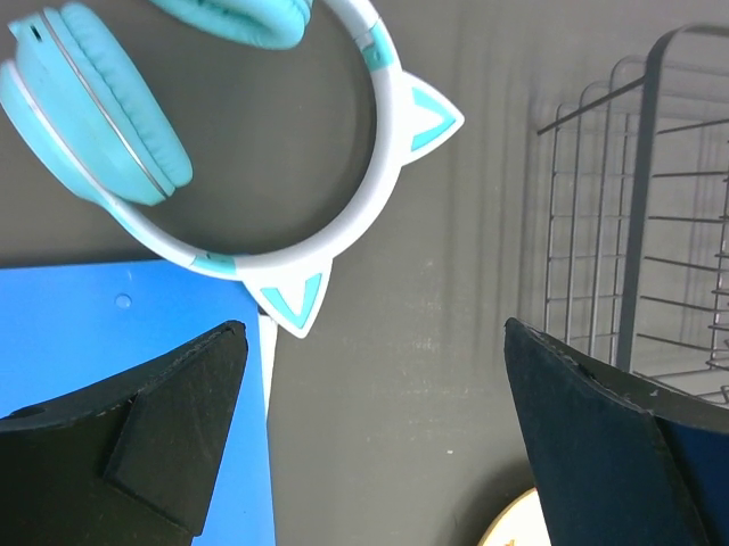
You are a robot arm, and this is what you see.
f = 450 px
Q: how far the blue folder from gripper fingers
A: 18.3 centimetres.
